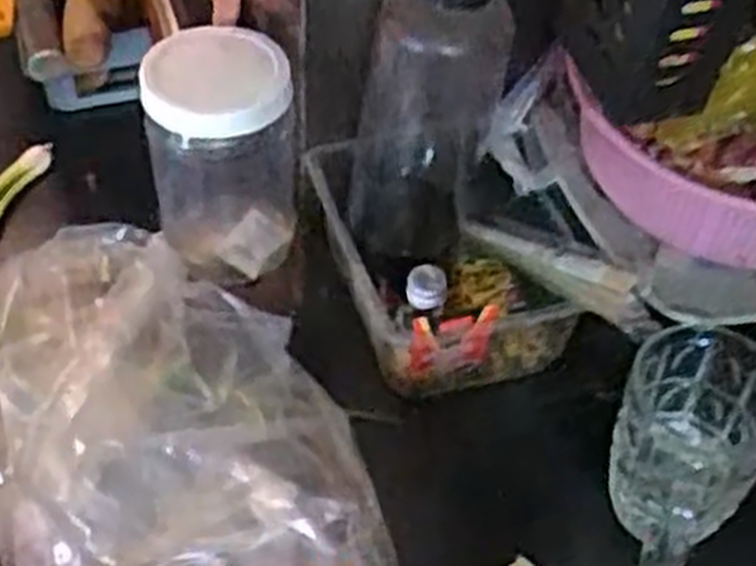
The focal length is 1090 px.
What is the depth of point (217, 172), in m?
0.661
